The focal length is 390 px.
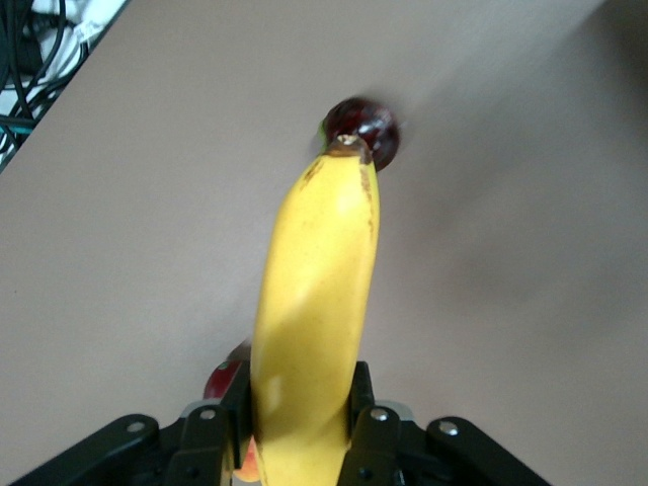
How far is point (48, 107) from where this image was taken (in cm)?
36.6

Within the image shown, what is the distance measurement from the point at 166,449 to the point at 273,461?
4.1cm

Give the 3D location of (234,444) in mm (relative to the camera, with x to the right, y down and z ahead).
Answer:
(-29, 62, 122)

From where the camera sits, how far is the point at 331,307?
0.123m

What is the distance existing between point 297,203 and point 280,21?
272 millimetres

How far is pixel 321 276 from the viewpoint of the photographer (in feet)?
0.397

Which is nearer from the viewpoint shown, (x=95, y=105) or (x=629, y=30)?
(x=629, y=30)

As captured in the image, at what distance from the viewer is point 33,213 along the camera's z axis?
1.265 ft

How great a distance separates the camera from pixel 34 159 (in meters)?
0.375

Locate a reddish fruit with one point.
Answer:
(225, 377)

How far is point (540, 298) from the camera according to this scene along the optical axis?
35.1 cm

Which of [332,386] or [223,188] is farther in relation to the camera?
[223,188]

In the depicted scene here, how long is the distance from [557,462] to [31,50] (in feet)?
2.060

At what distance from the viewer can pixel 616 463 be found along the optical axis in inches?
14.68

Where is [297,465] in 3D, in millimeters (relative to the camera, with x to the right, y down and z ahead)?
(-10, 75, 134)

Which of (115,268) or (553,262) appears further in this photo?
(115,268)

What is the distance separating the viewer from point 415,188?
0.344m

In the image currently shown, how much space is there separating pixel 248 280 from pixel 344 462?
0.298 m

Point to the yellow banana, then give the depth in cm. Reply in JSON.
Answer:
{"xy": [316, 304], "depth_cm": 12.2}
